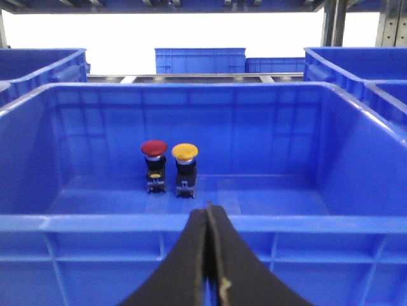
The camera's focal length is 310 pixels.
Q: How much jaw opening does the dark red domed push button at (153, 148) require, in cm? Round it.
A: About 4cm.
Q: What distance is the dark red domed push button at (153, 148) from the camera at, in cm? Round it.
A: About 44cm.
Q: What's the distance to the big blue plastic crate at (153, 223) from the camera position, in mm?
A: About 179mm.
